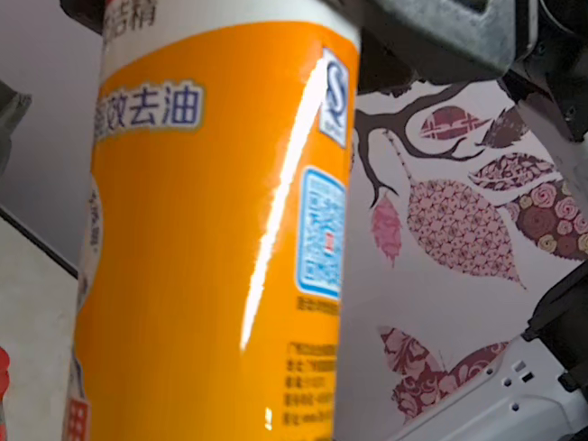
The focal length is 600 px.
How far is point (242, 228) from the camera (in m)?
0.10
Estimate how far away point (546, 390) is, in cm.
42.4
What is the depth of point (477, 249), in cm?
72.6
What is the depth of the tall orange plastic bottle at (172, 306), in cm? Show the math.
True size: about 4.4 cm
Opposite edges: (80, 300), (339, 317)
Apparent size = sqrt((339 - 80)^2 + (317 - 300)^2) = 260 px
Depth = focal length * true size / apparent size = 600 * 4.4 / 260 = 10.2 cm
